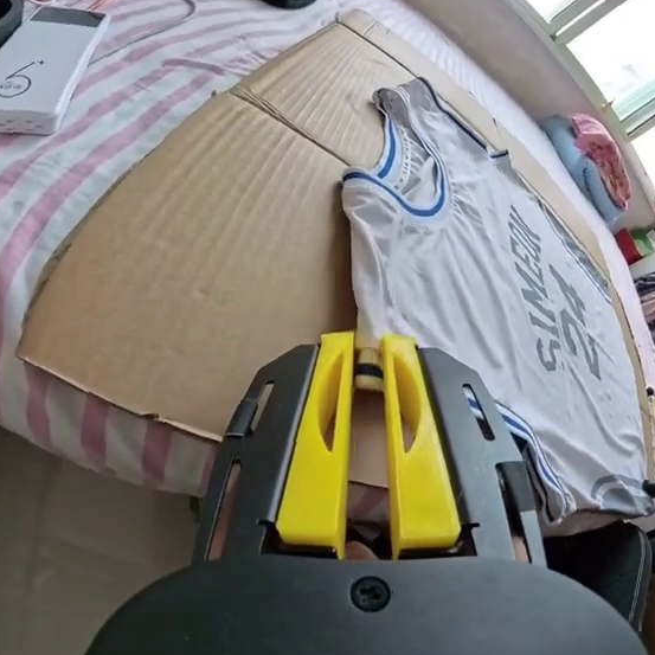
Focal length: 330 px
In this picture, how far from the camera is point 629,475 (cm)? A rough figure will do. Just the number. 62
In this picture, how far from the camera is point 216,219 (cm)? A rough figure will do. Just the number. 28
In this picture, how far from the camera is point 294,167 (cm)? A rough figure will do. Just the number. 36
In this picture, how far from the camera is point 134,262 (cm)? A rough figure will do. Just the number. 23
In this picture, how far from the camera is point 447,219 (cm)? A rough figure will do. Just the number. 49
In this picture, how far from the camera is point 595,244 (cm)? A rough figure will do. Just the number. 137
